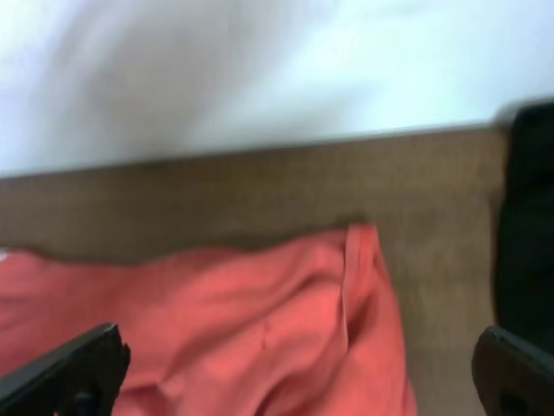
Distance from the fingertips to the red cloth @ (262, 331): 6 in.
